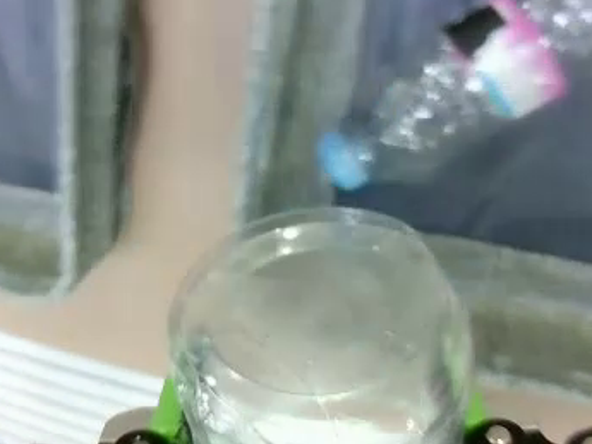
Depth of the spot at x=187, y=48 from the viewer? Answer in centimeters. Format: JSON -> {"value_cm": 33.8}
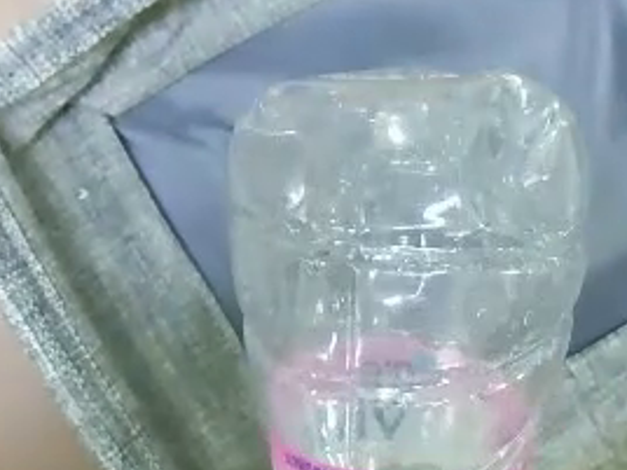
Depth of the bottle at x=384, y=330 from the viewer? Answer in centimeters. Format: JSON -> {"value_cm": 10.2}
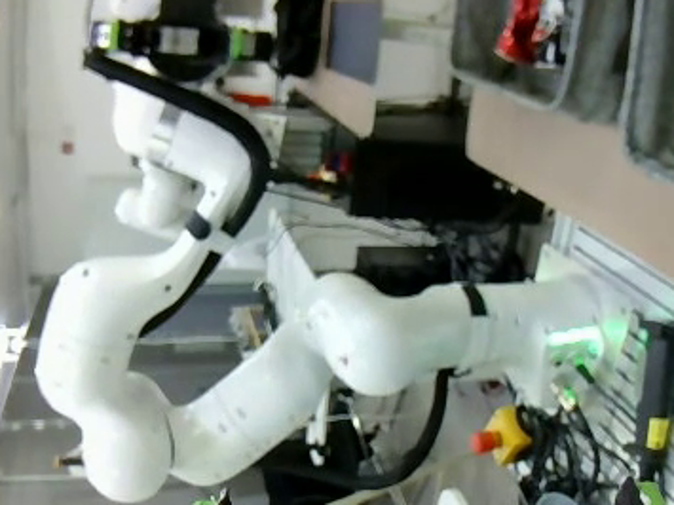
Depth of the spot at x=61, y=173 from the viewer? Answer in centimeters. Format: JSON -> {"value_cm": 575.0}
